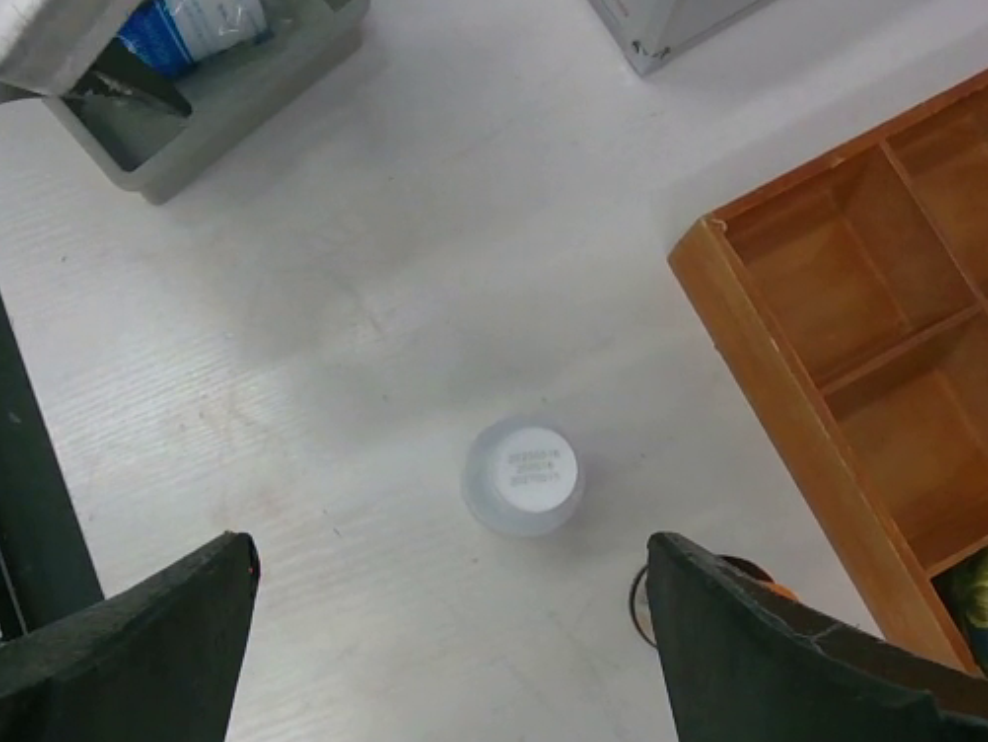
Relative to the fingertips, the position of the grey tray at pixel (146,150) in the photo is higher.
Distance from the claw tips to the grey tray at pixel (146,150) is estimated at 30.7 cm.
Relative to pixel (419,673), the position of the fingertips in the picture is higher.
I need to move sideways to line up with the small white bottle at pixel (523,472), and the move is 2.3 cm to the right.
